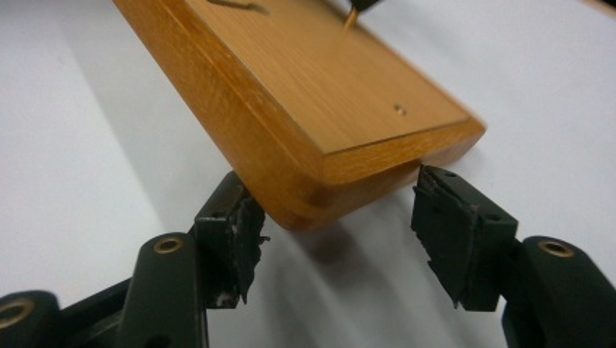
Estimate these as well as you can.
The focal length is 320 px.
- i need the depth for pixel 390,326
In centimeters, please. A rough figure will do. Leave out the unit.
= 11
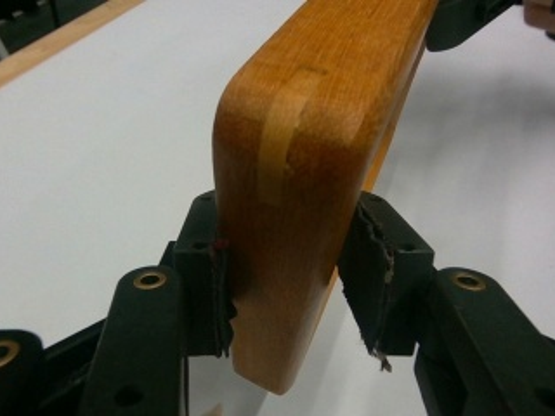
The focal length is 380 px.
- i need the depth for pixel 59,71
In centimeters, please. A rough figure will do. Leave out the unit.
= 34
